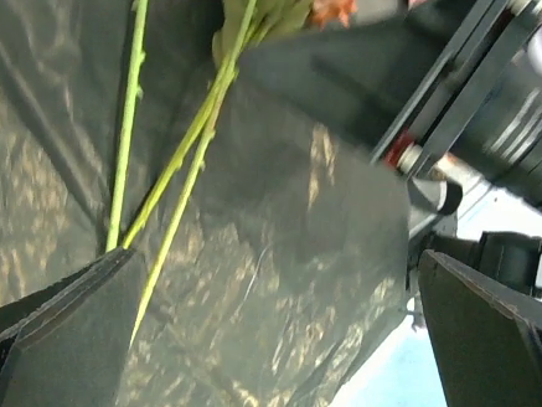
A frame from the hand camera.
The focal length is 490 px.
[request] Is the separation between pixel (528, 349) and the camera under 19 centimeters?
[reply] yes
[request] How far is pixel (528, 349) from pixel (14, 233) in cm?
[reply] The straight-line distance between pixel (528, 349) and pixel (14, 233) is 22.7 centimeters.
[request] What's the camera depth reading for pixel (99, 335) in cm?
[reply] As far as I can tell, pixel (99, 335) is 11.6 centimeters from the camera.
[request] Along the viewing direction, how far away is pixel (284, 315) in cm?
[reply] From the lens, pixel (284, 315) is about 39.3 centimeters away.
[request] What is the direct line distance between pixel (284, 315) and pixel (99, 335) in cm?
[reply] distance from pixel (284, 315) to pixel (99, 335) is roughly 28.8 centimeters
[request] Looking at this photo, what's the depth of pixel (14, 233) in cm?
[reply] The depth at pixel (14, 233) is 23.5 centimeters.
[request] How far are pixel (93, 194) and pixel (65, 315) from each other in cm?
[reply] The straight-line distance between pixel (93, 194) and pixel (65, 315) is 17.5 centimeters.
